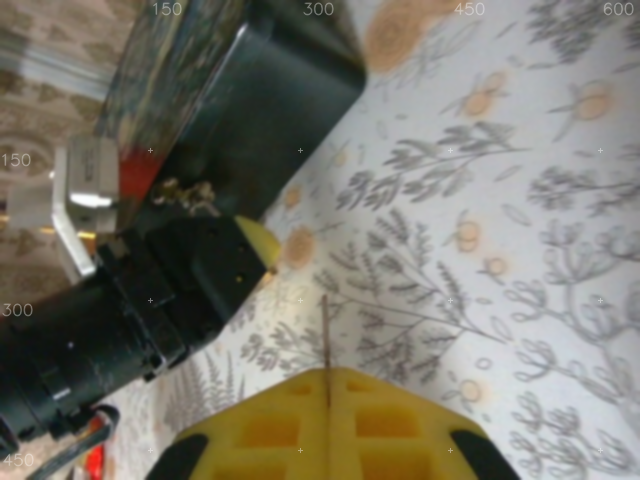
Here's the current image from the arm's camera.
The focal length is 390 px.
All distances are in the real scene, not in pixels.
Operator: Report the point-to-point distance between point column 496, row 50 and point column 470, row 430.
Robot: 6.8 in
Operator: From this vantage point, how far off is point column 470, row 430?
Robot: 2.5 in
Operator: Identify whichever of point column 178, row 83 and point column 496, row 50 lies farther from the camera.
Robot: Point column 178, row 83
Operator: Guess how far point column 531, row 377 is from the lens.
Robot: 5.9 in
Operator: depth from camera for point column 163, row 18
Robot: 10.3 in
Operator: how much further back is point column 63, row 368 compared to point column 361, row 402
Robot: 3.4 in
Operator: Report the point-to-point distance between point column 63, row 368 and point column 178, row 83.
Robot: 6.4 in
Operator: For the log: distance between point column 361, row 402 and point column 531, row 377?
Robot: 4.3 in
